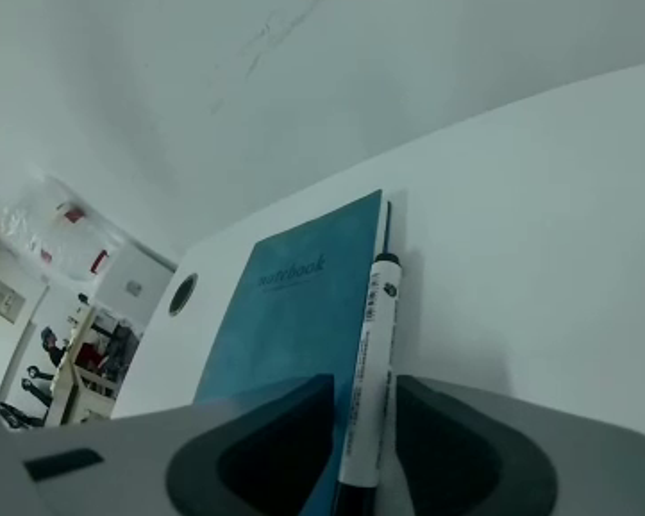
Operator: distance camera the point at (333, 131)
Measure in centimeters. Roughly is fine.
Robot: 42 cm
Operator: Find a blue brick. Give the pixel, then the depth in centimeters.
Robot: not found
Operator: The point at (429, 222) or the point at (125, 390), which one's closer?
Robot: the point at (429, 222)
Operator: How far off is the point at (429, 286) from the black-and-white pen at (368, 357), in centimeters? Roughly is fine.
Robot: 5 cm
